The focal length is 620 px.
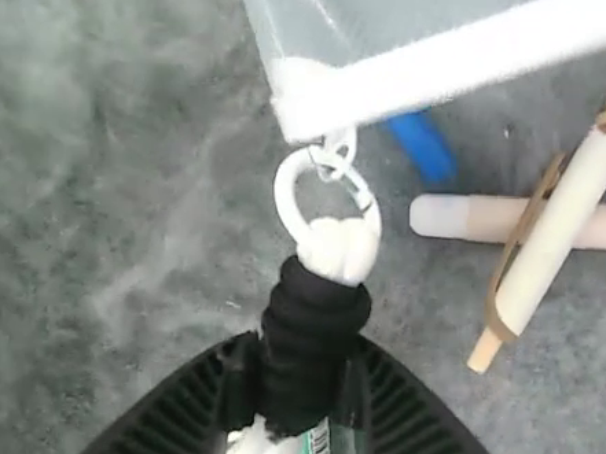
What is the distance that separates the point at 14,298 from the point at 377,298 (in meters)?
0.106

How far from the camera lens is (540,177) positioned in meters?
0.165

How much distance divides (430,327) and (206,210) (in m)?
0.072

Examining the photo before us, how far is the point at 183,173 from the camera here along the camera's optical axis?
173 mm

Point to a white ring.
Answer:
[324, 196]

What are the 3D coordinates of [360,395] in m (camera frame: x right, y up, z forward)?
(0.011, -0.031, 0.113)

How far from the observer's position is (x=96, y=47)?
0.550 ft

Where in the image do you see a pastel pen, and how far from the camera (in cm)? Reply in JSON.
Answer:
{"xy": [568, 229], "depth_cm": 15.5}

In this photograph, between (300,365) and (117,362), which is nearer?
(300,365)

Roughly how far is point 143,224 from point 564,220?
0.113m

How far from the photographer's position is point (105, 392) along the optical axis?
19.0 centimetres

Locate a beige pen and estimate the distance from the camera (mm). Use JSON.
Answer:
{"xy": [568, 196], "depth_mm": 154}

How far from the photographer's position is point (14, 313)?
187 mm

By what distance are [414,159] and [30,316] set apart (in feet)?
0.395

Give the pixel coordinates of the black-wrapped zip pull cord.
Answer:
[309,316]

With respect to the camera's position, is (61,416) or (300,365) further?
(61,416)

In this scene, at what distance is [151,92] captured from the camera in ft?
0.554

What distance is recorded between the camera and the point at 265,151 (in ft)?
0.557

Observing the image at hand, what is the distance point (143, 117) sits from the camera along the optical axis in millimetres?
170

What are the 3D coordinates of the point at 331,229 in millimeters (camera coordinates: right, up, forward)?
(6, -1, 122)

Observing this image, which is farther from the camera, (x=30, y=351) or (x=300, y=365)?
(x=30, y=351)
